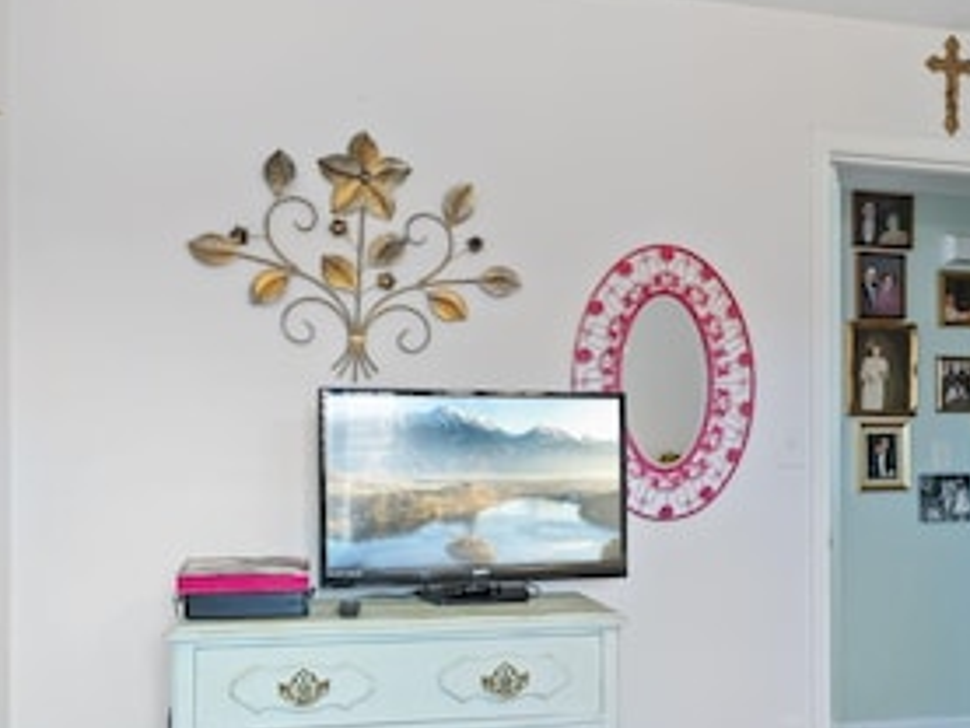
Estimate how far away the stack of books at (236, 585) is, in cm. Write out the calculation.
Edges: (175, 590), (314, 586)
True size ≈ 29.0 cm
Apparent size = √((314 − 175)² + (590 − 586)²) = 139 px
Focal length ≈ 960 px
Distance = focal length × true size ÷ apparent size = 960 × 29.0 ÷ 139 = 200.3 cm
